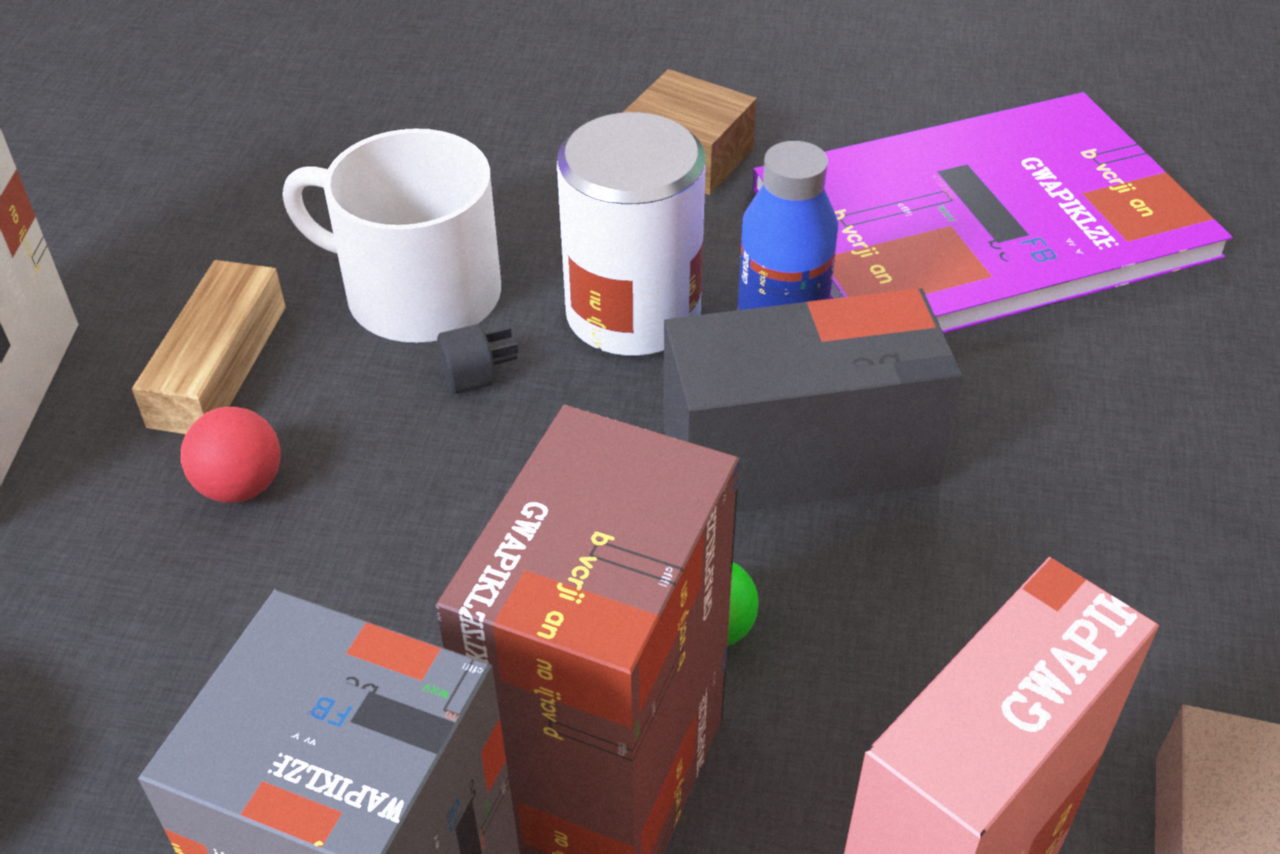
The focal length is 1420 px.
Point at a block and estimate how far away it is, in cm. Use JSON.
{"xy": [210, 346], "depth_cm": 72.7}
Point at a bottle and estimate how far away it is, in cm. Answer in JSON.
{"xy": [789, 231], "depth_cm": 68.5}
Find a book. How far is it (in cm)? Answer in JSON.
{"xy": [1009, 213], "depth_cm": 82.2}
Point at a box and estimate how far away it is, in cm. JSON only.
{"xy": [603, 630], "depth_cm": 43.8}
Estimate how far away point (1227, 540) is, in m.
0.675
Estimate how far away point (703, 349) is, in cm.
65.7
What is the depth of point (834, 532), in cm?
68.0
